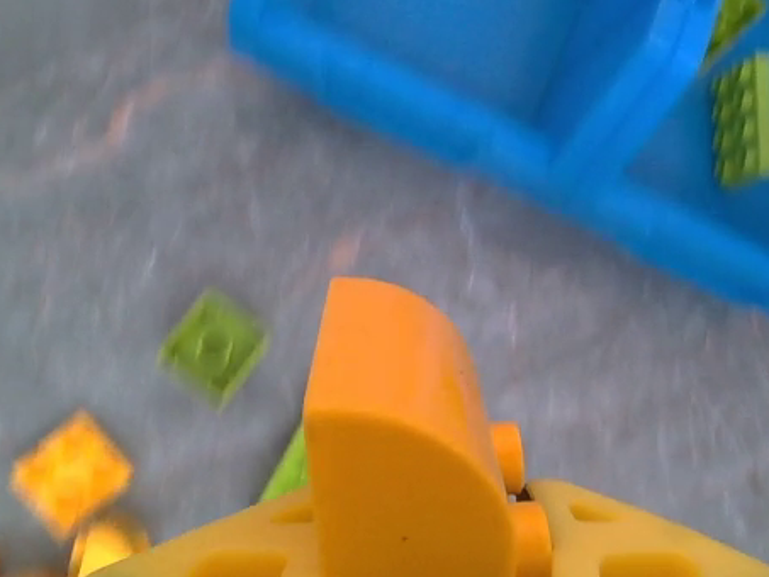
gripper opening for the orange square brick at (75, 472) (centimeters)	4
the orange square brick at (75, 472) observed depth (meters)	0.26
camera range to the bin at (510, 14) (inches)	14
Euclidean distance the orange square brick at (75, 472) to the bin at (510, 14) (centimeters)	29
